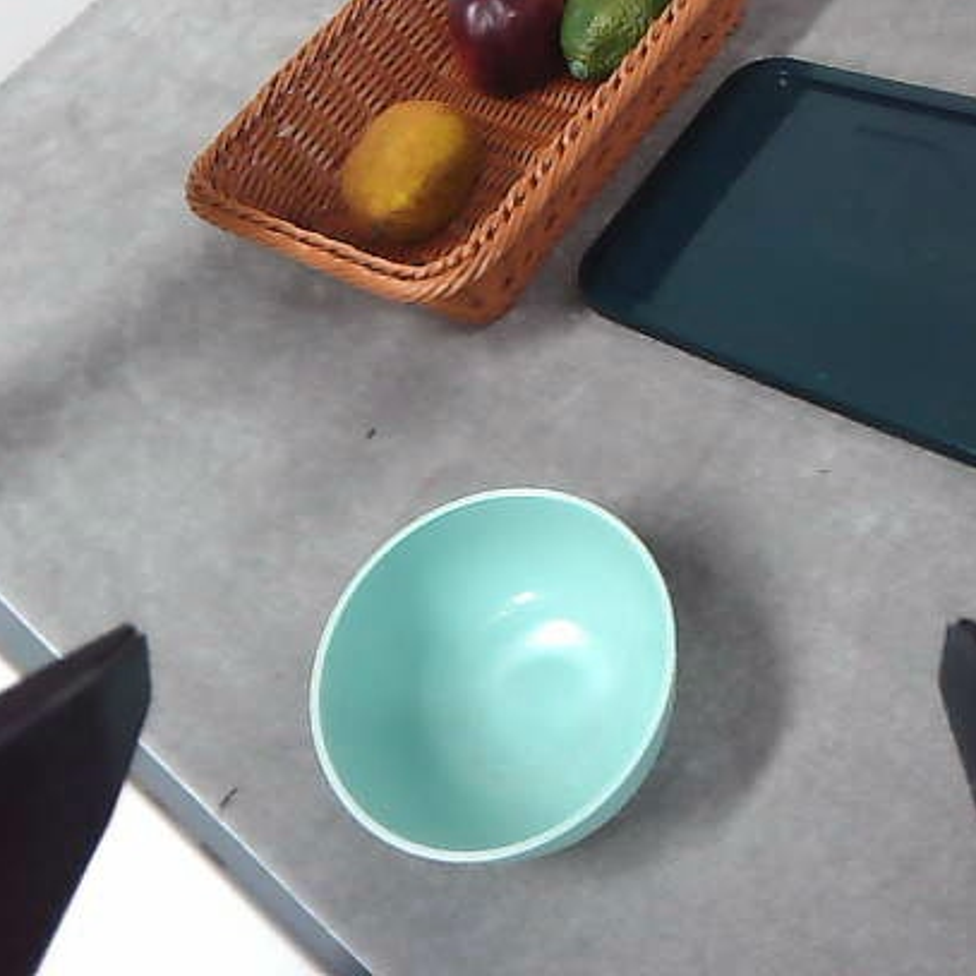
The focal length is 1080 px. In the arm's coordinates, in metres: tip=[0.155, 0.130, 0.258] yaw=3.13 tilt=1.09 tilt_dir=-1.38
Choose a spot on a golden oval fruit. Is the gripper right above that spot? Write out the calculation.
Golden oval fruit: at (411, 171)
Spot straight below the gripper: below the image
Offset right in the image ≈ -0.129 m
Offset up in the image ≈ 0.333 m
Image right, in the arm's axes = (cos(yaw), sin(yaw)) = (cos(3.13), sin(3.13)) = (-1.000, 0.012)
Image up, in the arm's axes = (-sin(yaw), cos(yaw)) = (-0.012, -1.000)
Move = offset right * image right + offset up * image up = -0.129 * (-1.000, 0.012) + 0.333 * (-0.012, -1.000) = (0.125, -0.335) m
Goal = tip + move = (0.155, 0.130) + (0.125, -0.335) = (0.280, -0.205) m
Length of the move = sqrt(0.125^2 + (-0.335)^2) = 0.358 m
Lined up (within 0.02 m)? 0.358 >= 0.02, so no
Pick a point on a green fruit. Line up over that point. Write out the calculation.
Green fruit: at (624, 3)
Spot straight below the gripper: below the image
Offset right in the image ≈ -0.024 m
Offset up in the image ≈ 0.401 m
Image right, in the arm's axes = (cos(yaw), sin(yaw)) = (cos(3.13), sin(3.13)) = (-1.000, 0.012)
Image up, in the arm's axes = (-sin(yaw), cos(yaw)) = (-0.012, -1.000)
Move = offset right * image right + offset up * image up = -0.024 * (-1.000, 0.012) + 0.401 * (-0.012, -1.000) = (0.019, -0.401) m
Goal = tip + move = (0.155, 0.130) + (0.019, -0.401) = (0.174, -0.271) m
Length of the move = sqrt(0.019^2 + (-0.401)^2) = 0.401 m
Already lined up (within 0.02 m)? 0.401 >= 0.02, so no
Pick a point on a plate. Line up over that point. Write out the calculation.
Plate: at (958, 279)
Spot straight below the gripper: below the image
Offset right in the image ≈ 0.085 m
Offset up in the image ≈ 0.248 m
Image right, in the arm's axes = (cos(yaw), sin(yaw)) = (cos(3.13), sin(3.13)) = (-1.000, 0.012)
Image up, in the arm's axes = (-sin(yaw), cos(yaw)) = (-0.012, -1.000)
Move = offset right * image right + offset up * image up = 0.085 * (-1.000, 0.012) + 0.248 * (-0.012, -1.000) = (-0.088, -0.247) m
Goal = tip + move = (0.155, 0.130) + (-0.088, -0.247) = (0.067, -0.117) m
Length of the move = sqrt((-0.088)^2 + (-0.247)^2) = 0.262 m
Already lined up (within 0.02 m)? 0.262 >= 0.02, so no
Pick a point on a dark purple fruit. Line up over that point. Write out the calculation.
Dark purple fruit: at (502, 17)
Spot straight below the gripper: below the image
Offset right in the image ≈ -0.083 m
Offset up in the image ≈ 0.411 m
Image right, in the arm's axes = (cos(yaw), sin(yaw)) = (cos(3.13), sin(3.13)) = (-1.000, 0.012)
Image up, in the arm's axes = (-sin(yaw), cos(yaw)) = (-0.012, -1.000)
Move = offset right * image right + offset up * image up = -0.083 * (-1.000, 0.012) + 0.411 * (-0.012, -1.000) = (0.078, -0.412) m
Goal = tip + move = (0.155, 0.130) + (0.078, -0.412) = (0.233, -0.282) m
Length of the move = sqrt(0.078^2 + (-0.412)^2) = 0.419 m
Already lined up (within 0.02 m)? 0.419 >= 0.02, so no
